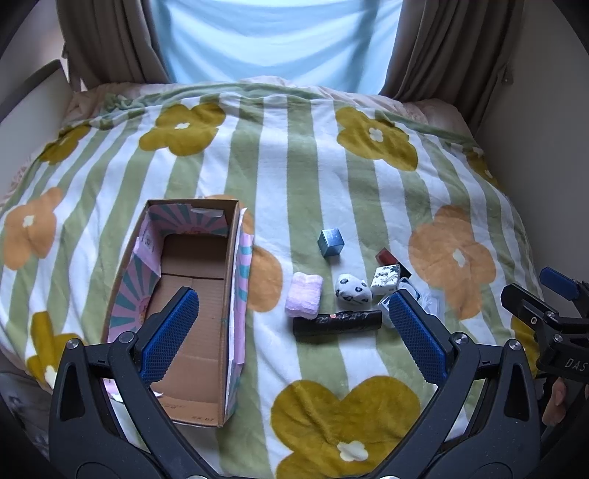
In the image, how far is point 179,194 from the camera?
469 mm

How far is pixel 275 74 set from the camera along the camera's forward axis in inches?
30.15

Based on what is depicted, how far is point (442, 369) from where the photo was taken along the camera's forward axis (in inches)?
2.38

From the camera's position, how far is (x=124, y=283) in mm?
256

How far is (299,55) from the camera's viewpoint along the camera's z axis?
0.70m

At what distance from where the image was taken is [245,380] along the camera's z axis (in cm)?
29.5

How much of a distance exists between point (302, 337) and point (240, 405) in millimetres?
154

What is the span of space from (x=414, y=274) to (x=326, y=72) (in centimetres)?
87.9

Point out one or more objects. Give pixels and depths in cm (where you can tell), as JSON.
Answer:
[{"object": "spotted white pouch", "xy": [352, 290], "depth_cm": 37.5}, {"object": "dark red lipstick", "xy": [385, 255]}, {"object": "metallic cube", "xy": [330, 241], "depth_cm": 41.1}, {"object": "open cardboard box", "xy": [208, 307], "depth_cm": 34.7}, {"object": "pink cloth roll", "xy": [304, 295], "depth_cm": 35.1}, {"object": "patterned small box", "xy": [385, 280]}]

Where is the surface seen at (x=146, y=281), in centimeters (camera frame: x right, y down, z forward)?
(-25.0, 6.4, 31.2)

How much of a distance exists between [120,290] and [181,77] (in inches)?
38.14

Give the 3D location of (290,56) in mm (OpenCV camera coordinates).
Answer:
(-24, -789, 707)

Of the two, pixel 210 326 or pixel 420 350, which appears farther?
pixel 210 326

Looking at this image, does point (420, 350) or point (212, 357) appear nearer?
point (420, 350)

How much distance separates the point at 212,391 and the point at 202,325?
0.366 feet

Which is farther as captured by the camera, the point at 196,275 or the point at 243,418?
the point at 196,275

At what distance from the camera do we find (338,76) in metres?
0.77

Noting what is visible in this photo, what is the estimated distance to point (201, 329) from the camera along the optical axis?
32.5cm
